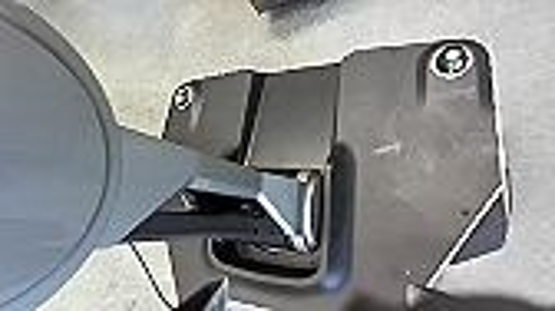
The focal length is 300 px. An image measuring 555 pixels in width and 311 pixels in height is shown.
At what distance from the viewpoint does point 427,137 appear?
437 millimetres

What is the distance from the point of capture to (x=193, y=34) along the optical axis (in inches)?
44.12

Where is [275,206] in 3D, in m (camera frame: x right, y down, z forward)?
(-0.001, 0.061, 0.358)

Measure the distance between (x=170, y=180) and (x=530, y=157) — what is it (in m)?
0.710

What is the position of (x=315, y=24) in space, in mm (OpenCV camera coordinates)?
(117, -393, 893)

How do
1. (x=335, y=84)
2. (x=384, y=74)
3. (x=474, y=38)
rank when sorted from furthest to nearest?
(x=474, y=38) → (x=335, y=84) → (x=384, y=74)

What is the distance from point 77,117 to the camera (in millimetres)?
149

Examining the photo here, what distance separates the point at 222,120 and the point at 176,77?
0.589 m

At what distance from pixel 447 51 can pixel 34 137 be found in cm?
50.8

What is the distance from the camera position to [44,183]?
0.449 feet

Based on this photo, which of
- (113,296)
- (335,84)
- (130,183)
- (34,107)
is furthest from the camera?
(113,296)

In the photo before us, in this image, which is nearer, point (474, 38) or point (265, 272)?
point (265, 272)

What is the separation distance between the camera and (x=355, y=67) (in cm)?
52.6

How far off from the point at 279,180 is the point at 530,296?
0.565 meters

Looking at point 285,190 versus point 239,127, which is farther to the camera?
point 239,127

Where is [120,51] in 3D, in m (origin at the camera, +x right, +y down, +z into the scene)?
(-0.681, -0.458, 1.302)

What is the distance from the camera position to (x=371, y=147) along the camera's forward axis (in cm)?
46.4

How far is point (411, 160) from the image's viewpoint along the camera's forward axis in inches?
17.12

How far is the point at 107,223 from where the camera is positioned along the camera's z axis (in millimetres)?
168

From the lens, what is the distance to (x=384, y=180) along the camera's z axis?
1.441ft

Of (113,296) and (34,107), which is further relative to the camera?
(113,296)

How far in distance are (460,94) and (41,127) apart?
0.489 m

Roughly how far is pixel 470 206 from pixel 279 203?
0.816 ft
